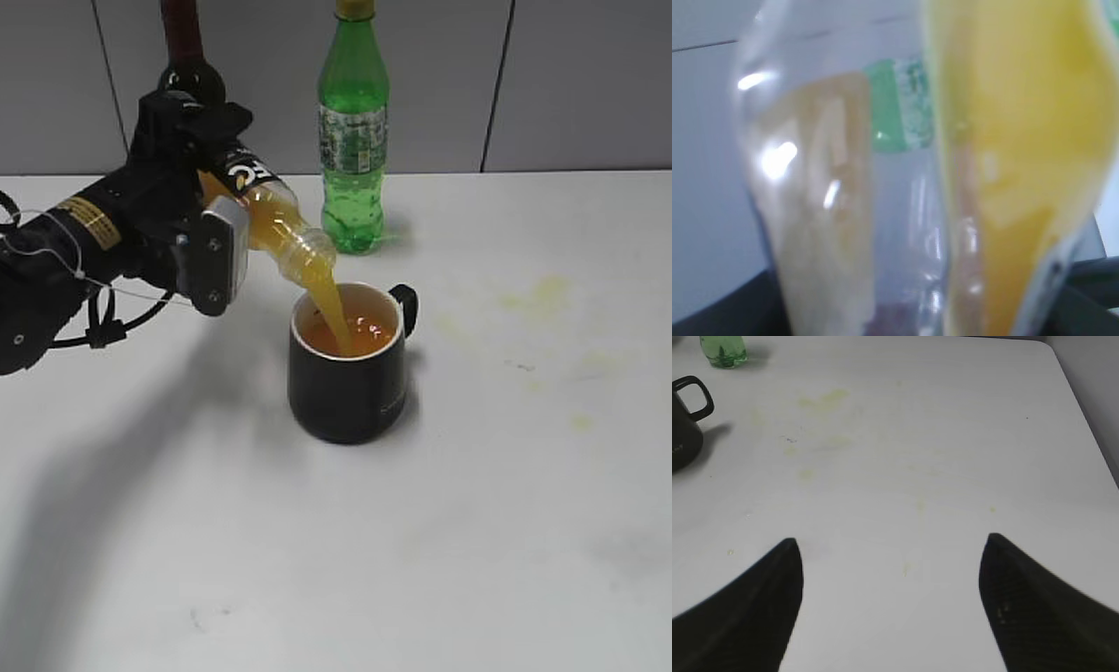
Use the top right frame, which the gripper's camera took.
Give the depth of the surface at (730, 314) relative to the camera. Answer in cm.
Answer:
6.7
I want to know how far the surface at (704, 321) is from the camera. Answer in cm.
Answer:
6.4
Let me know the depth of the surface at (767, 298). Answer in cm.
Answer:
7.4
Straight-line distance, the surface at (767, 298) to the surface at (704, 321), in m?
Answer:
0.012
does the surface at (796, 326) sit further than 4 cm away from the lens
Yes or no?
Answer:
yes
